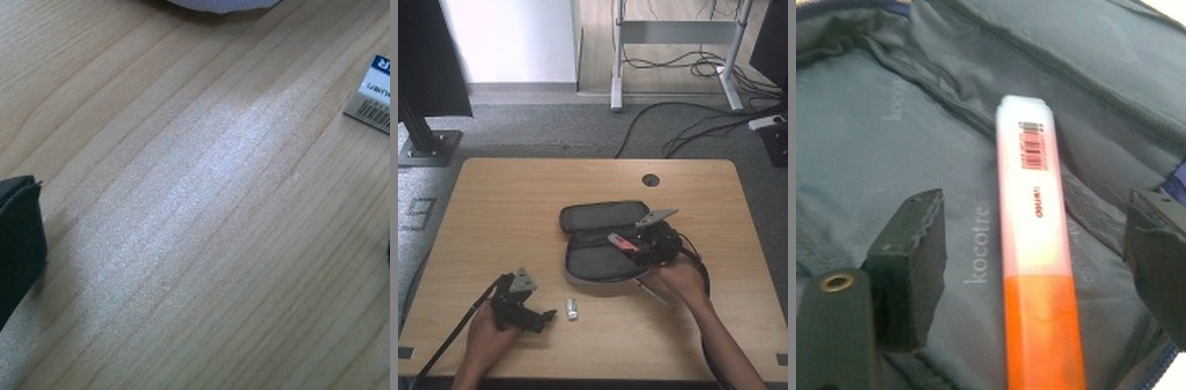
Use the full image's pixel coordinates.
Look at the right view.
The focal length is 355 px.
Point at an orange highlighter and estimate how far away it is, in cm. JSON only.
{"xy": [1033, 244], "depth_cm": 13.0}
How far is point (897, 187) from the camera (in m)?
0.157
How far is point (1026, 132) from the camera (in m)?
0.148
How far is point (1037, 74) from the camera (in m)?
0.159
